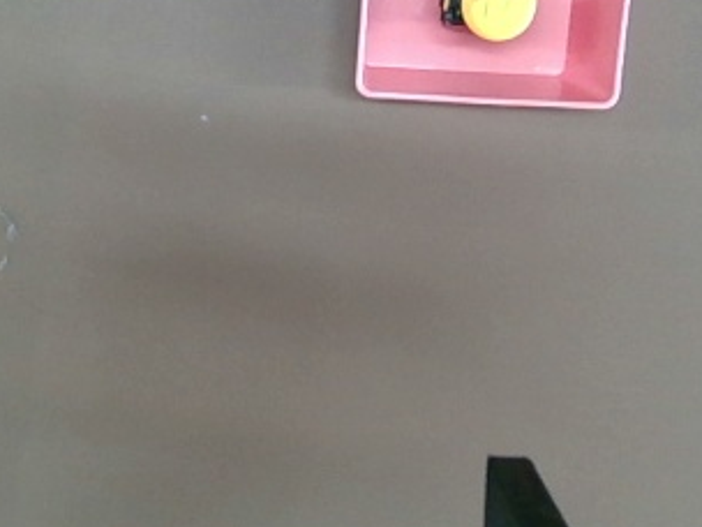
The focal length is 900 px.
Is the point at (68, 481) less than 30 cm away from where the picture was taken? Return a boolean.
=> false
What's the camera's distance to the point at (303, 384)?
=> Estimated at 60.2 cm.
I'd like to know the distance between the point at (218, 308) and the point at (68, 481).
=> I get 16.0 cm.
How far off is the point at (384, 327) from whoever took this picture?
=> The depth is 59.4 cm.
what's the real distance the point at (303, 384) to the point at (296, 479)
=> roughly 6.9 cm
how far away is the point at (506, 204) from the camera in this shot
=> Somewhere near 57.6 cm.
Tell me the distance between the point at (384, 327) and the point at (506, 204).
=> About 11.2 cm apart.
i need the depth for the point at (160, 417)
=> The depth is 60.0 cm.
